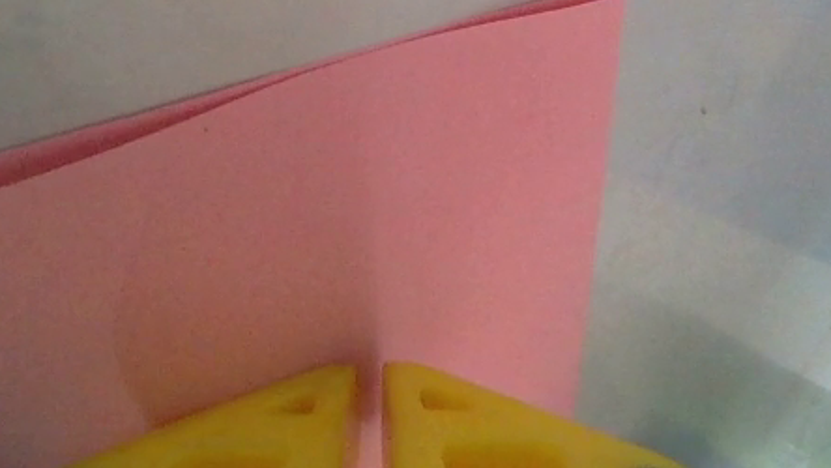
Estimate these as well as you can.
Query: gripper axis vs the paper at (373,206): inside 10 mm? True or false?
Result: False
